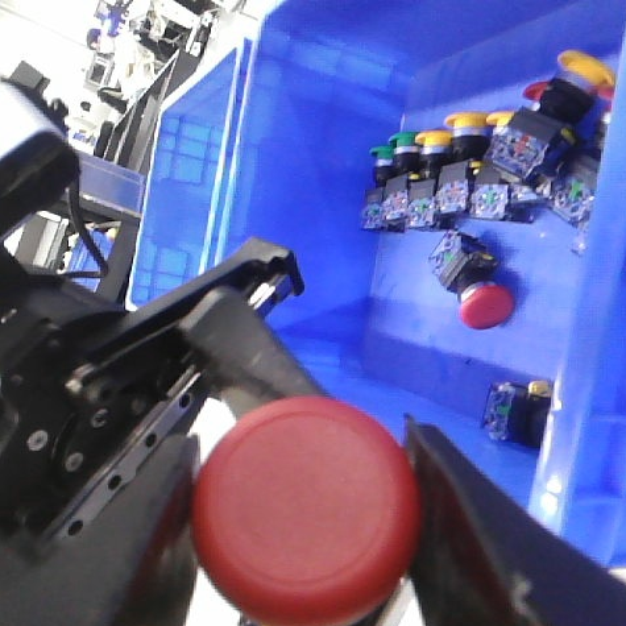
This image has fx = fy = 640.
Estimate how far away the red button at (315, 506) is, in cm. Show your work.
True span: about 3.4 cm
Edge pixels: (226, 596), (389, 433)
Span in pixels = sqrt((389 - 226)^2 + (596 - 433)^2) = 231 px
Depth = focal length * true span / span in pixels = 640 * 3.4 / 231 = 9.4 cm
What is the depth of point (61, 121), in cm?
17.5
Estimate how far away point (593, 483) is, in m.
0.20
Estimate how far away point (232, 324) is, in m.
0.19
